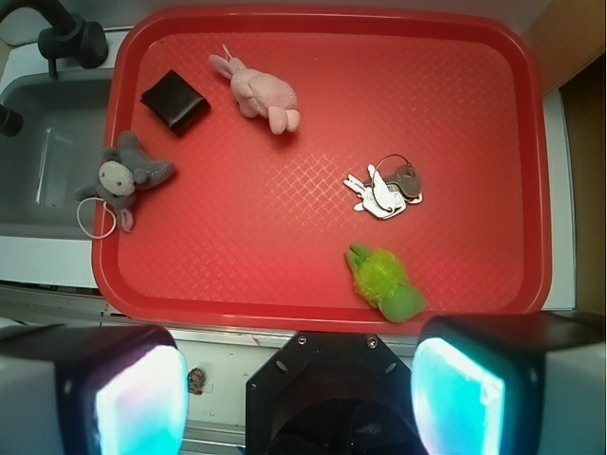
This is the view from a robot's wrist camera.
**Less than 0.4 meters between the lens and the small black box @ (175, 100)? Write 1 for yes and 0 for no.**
1

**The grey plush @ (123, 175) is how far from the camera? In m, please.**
That's 0.271 meters.

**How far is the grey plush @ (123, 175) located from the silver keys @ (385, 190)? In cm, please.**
It comes to 23.7 centimeters.

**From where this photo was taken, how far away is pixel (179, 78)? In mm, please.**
About 296 millimeters from the camera.

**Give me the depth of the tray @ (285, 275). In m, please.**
Depth: 0.290 meters.

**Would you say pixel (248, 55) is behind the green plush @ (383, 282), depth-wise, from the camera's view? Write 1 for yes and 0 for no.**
1

